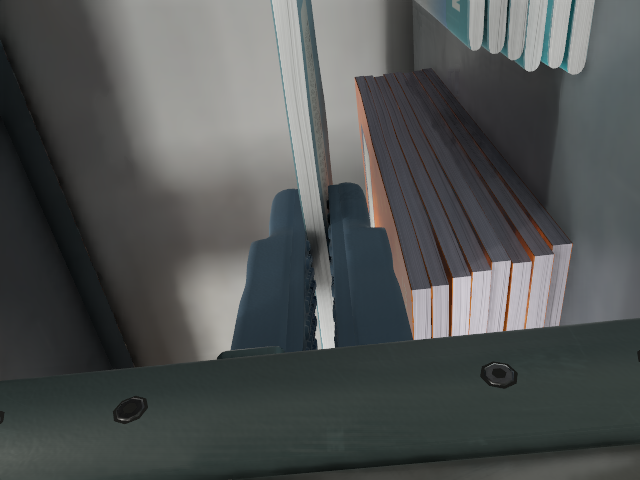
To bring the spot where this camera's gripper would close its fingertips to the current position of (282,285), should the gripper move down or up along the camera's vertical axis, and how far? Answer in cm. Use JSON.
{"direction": "down", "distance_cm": 1.8}

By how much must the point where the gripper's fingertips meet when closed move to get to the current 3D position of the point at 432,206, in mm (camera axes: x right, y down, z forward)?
(47, -6, 55)

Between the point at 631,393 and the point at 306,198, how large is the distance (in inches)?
3.31

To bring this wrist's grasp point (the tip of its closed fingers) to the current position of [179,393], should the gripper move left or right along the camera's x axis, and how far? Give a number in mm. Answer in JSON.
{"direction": "left", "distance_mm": 20}

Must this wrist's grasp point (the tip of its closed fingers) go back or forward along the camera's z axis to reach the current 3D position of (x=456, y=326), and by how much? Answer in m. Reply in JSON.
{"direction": "forward", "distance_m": 0.027}

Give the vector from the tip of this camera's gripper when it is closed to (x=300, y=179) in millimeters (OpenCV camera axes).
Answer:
(-5, -7, -35)

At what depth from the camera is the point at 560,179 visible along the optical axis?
0.181 m

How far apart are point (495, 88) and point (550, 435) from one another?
210mm

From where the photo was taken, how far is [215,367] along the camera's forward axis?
77 mm

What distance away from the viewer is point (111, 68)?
0.469 m

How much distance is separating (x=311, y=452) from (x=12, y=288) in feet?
1.600

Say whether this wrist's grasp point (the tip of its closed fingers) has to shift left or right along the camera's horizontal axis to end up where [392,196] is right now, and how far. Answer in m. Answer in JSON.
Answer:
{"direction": "right", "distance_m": 0.032}

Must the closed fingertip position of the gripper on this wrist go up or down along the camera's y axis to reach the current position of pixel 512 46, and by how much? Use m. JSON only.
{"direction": "up", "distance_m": 0.049}

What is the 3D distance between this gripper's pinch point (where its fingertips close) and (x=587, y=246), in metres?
0.086

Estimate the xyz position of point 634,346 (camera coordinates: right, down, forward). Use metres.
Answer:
(0.043, 0.015, 0.071)

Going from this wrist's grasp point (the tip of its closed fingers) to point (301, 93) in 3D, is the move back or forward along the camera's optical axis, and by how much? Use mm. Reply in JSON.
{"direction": "back", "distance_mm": 46}

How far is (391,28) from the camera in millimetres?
455

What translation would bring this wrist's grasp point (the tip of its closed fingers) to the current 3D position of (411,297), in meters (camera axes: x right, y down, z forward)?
(0.031, 0.028, 0.016)

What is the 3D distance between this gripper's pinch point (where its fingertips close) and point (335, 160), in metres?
0.361

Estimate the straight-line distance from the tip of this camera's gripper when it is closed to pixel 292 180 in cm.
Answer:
36.9
